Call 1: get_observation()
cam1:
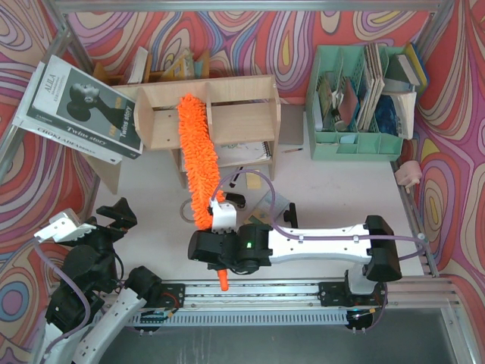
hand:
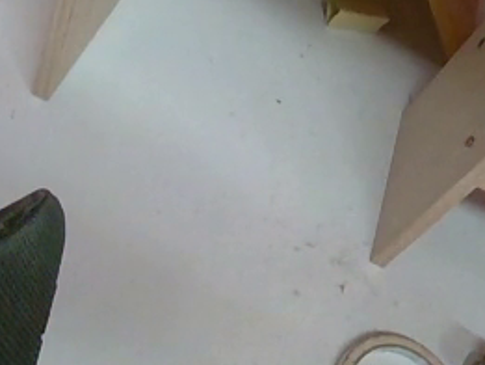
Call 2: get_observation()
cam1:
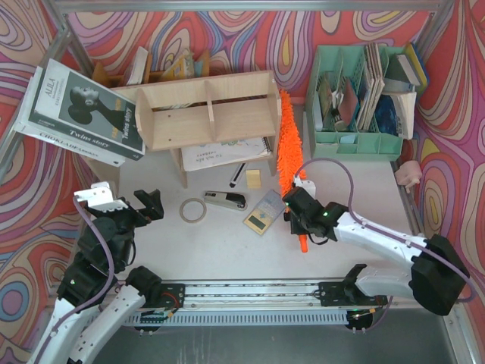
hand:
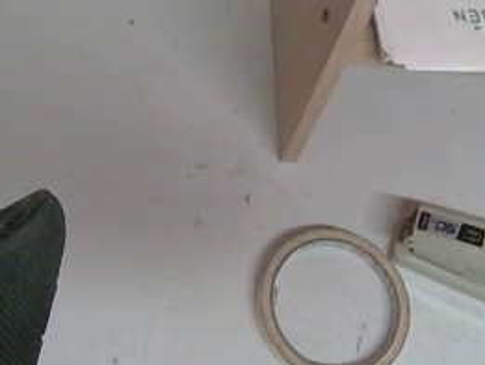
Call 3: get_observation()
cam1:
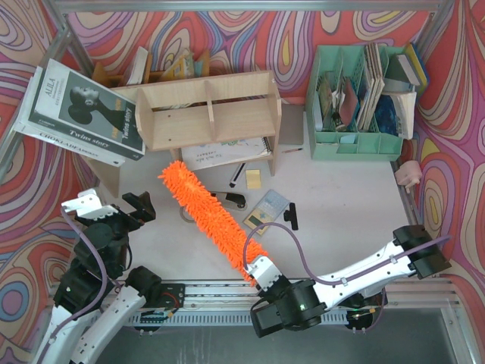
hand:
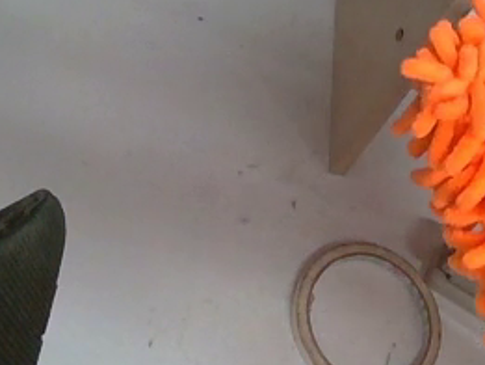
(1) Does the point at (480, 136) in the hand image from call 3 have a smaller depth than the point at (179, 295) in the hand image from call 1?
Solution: yes
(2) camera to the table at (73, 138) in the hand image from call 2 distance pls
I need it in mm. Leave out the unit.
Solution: 460
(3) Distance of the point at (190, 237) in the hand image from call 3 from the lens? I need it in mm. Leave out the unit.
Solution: 438
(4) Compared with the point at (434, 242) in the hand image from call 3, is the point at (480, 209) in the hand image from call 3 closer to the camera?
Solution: yes
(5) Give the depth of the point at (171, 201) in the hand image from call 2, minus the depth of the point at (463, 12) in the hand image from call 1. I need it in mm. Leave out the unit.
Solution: -195
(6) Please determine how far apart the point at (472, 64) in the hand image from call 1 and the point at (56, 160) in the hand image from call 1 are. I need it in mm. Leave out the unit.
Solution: 283
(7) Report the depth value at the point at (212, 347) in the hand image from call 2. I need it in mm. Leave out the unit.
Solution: 417
